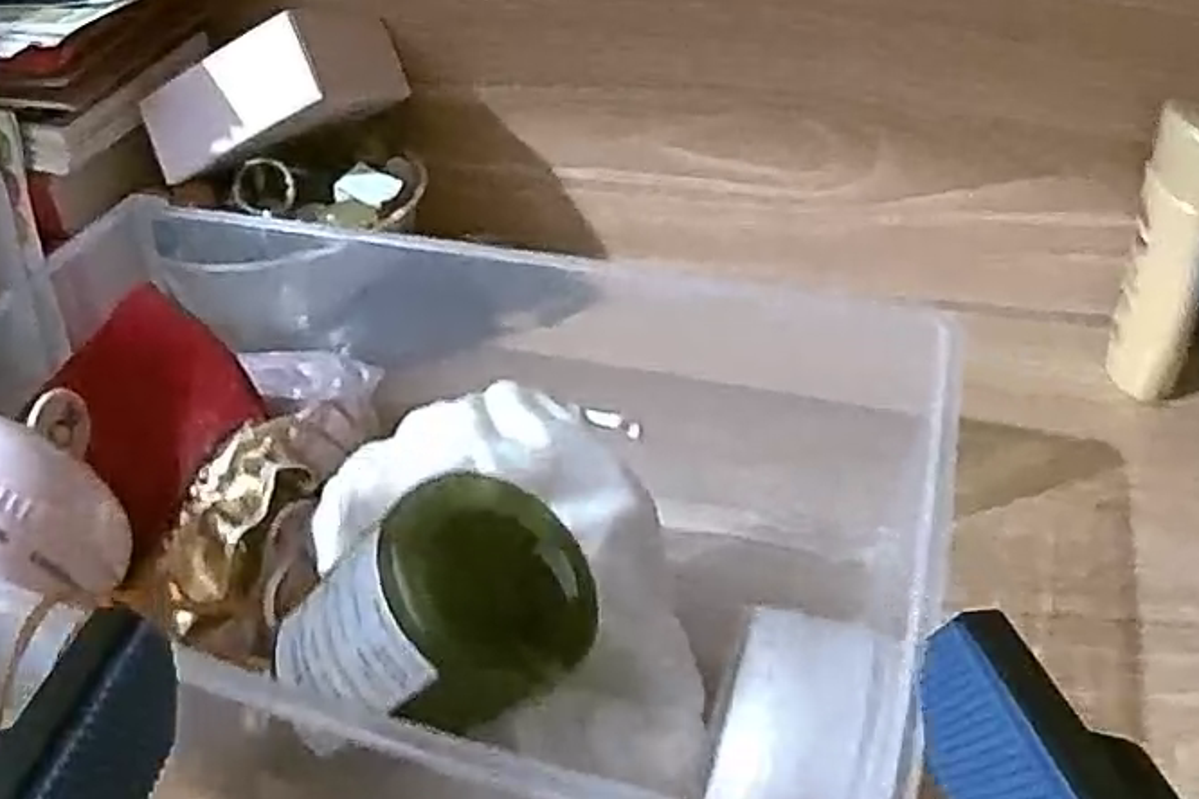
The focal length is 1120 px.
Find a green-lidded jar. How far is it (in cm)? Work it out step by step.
Pixel: (465, 609)
Endpoints: (365, 710), (556, 514)
Apparent size = √((556 − 365)² + (710 − 514)²) = 274 px
Real size ≈ 4.7 cm
Distance = focal length × real size / apparent size = 1120 × 4.7 / 274 = 19.2 cm
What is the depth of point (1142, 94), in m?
0.341
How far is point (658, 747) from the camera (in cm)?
19.0
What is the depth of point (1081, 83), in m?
0.347
